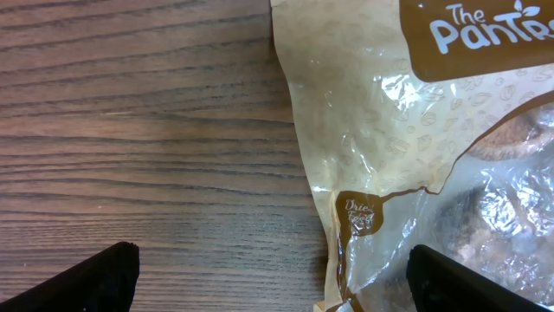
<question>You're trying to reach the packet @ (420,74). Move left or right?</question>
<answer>right</answer>
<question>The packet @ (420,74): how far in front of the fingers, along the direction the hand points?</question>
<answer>2.3 centimeters</answer>
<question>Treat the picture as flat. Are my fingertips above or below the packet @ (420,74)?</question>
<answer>below</answer>
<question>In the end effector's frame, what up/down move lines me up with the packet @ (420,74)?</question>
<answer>up: 5.7 centimeters</answer>
